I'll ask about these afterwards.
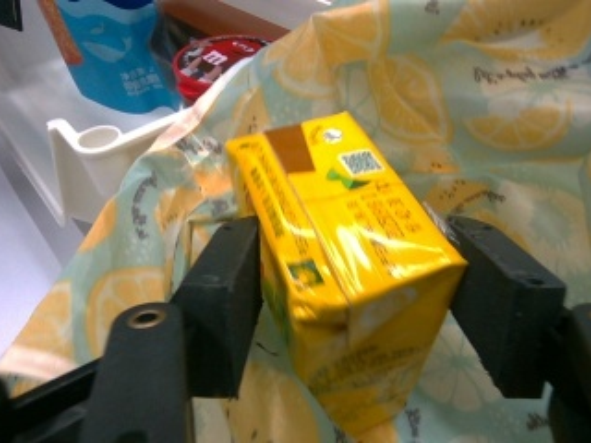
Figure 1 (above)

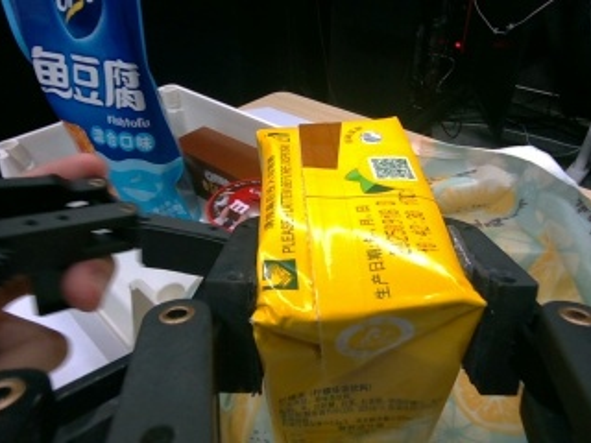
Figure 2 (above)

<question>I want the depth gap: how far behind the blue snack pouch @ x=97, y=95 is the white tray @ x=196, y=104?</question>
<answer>5.2 inches</answer>
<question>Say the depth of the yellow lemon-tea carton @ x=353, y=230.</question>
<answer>2.8 inches</answer>
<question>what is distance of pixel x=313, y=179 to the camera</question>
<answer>3.2 inches</answer>
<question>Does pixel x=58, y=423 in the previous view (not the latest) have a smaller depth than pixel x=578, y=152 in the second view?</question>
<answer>yes</answer>
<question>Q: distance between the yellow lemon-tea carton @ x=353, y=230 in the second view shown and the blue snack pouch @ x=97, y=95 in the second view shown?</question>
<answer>12.4 inches</answer>
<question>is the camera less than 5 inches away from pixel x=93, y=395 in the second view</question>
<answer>yes</answer>
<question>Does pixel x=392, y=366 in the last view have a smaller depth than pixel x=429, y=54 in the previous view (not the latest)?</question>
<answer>yes</answer>
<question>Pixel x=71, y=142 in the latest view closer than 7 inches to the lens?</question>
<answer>no</answer>
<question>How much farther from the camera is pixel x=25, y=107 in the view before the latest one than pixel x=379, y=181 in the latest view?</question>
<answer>10.2 inches</answer>
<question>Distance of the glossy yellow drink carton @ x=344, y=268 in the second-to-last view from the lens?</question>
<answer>3.0 inches</answer>
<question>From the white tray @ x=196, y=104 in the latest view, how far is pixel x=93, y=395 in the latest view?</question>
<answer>16.8 inches</answer>
